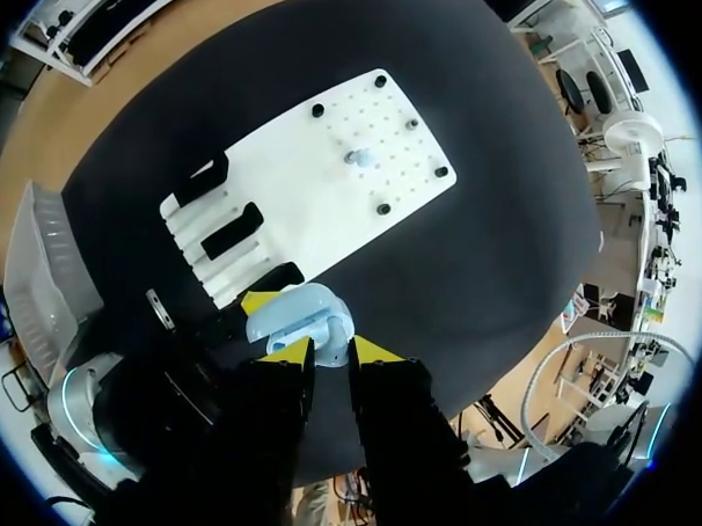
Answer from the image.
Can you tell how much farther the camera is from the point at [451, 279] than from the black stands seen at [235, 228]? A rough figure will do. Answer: Approx. 8 centimeters.
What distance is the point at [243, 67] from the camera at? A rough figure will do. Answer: Approx. 19 centimeters.
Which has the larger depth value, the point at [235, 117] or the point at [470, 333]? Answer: The point at [470, 333].
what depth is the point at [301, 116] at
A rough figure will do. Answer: Approx. 21 centimeters.
